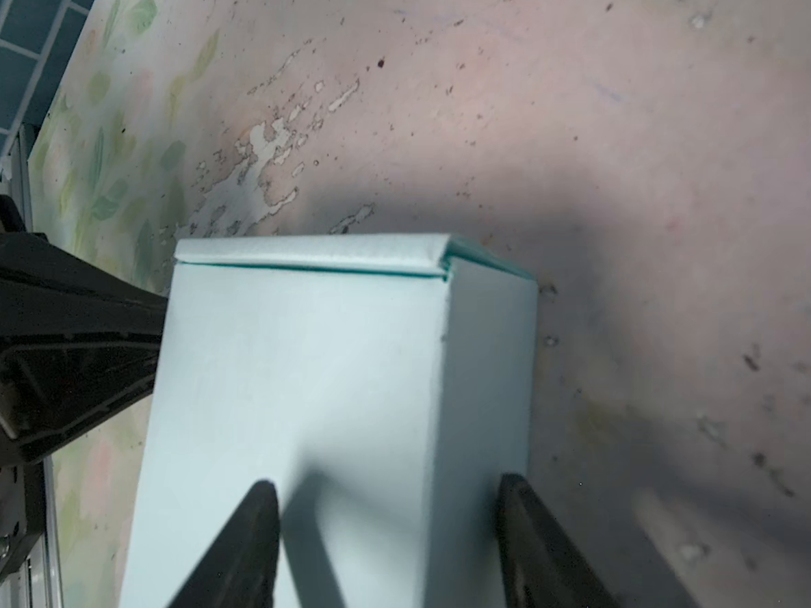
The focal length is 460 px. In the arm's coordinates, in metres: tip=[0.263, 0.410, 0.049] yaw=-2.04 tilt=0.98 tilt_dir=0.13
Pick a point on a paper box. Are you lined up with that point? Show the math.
Paper box: at (348, 360)
Going straight down, the gripper lands at: (374, 502)
Gap right in the picture ≈ 0.003 m
Gap up in the picture ≈ 0.026 m
Picture right, in the arm's axes = (cos(yaw), sin(yaw)) = (cos(-2.04), sin(-2.04)) = (-0.452, -0.892)
Picture up, in the arm's axes = (-sin(yaw), cos(yaw)) = (0.892, -0.452)
Move = gap right × picture right + gap up × picture up = 0.003 × (-0.452, -0.892) + 0.026 × (0.892, -0.452) = (0.022, -0.014) m
New position = tip + move = (0.263, 0.410) + (0.022, -0.014) = (0.285, 0.396) m
Distance to move = √(0.022² + (-0.014)²) = 0.026 m
Lined up (within 0.02 m)? 0.026 ≥ 0.02, so no
